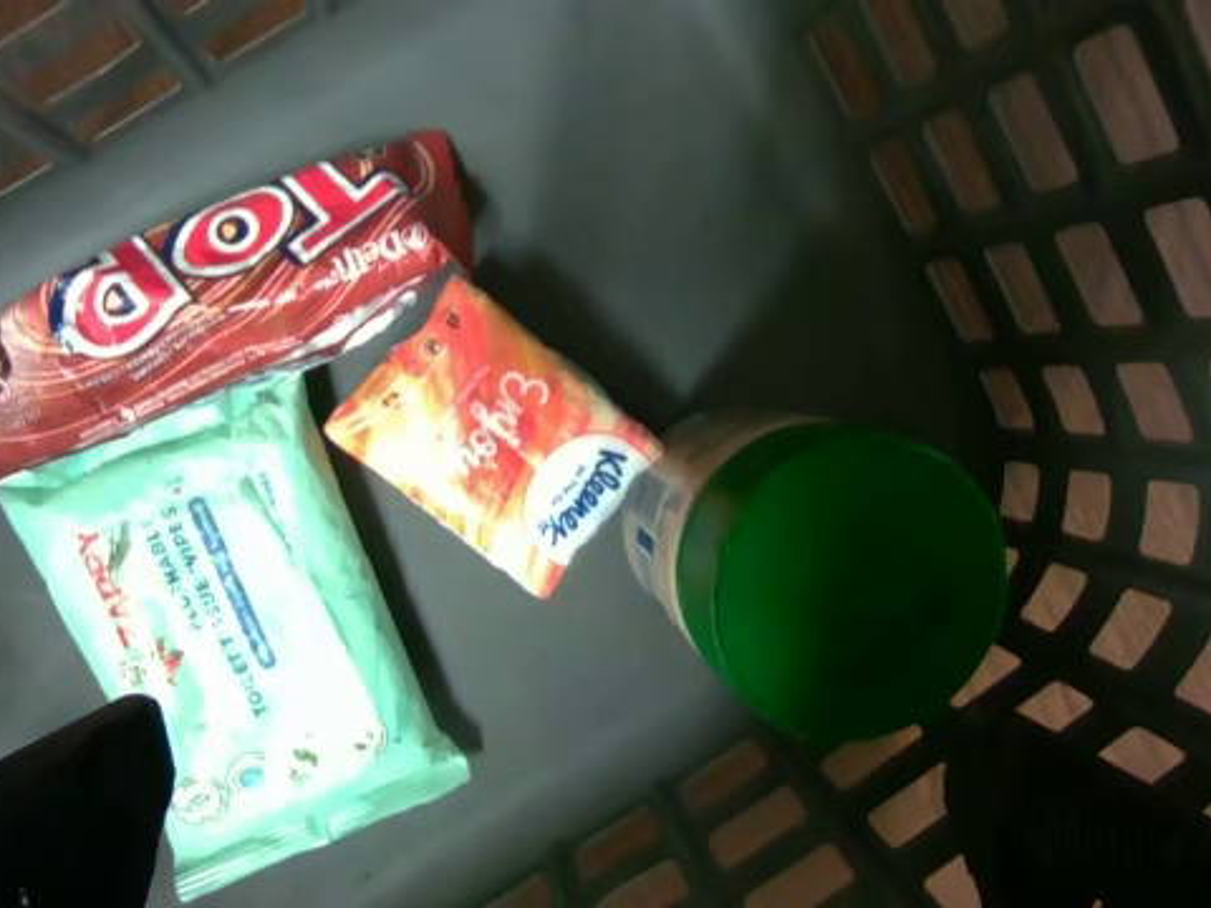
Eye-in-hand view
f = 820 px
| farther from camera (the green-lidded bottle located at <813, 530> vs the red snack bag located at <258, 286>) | The red snack bag. |
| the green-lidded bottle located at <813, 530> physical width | 0.082 metres. |
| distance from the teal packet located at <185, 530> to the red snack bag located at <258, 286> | 0.066 metres. |
